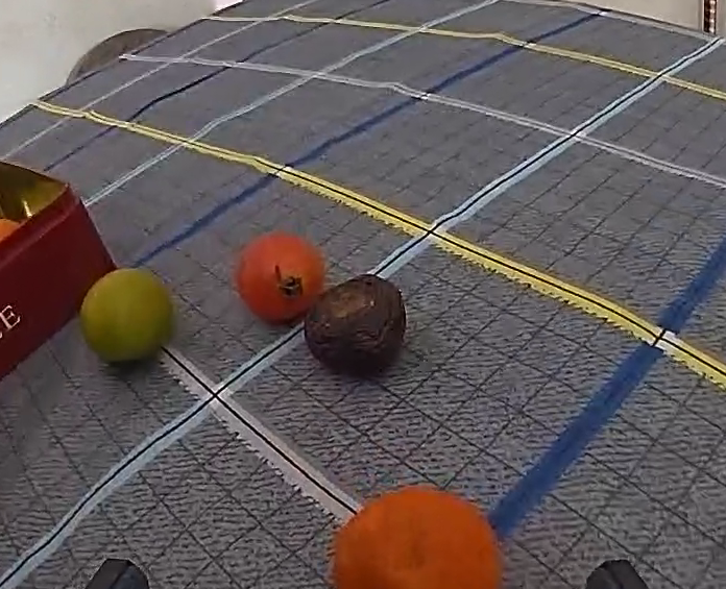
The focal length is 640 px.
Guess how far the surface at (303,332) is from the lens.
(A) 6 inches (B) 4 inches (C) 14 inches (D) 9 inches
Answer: (D)
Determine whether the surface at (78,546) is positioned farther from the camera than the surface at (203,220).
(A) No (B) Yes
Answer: (A)
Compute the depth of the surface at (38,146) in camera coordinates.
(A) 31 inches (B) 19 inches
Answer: (B)
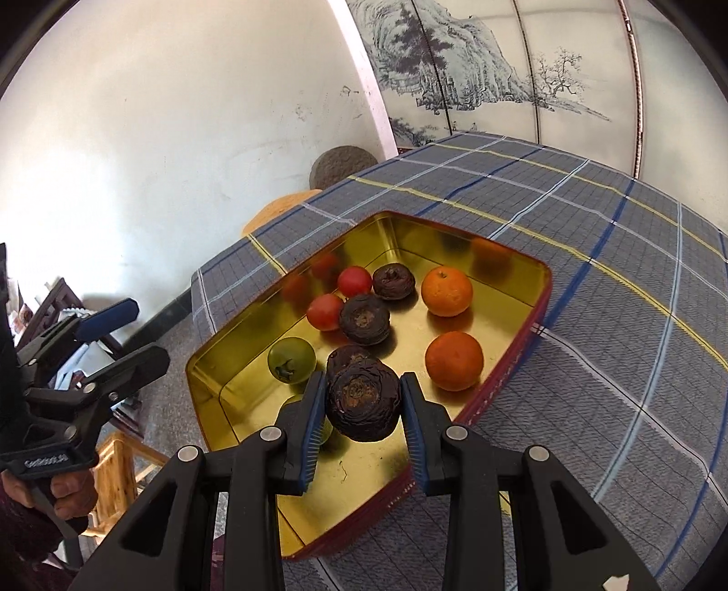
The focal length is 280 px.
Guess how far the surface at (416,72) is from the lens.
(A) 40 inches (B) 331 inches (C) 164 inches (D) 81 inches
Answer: (A)
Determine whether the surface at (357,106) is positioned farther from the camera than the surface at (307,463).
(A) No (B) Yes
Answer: (B)
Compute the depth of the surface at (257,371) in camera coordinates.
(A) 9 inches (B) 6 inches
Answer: (A)
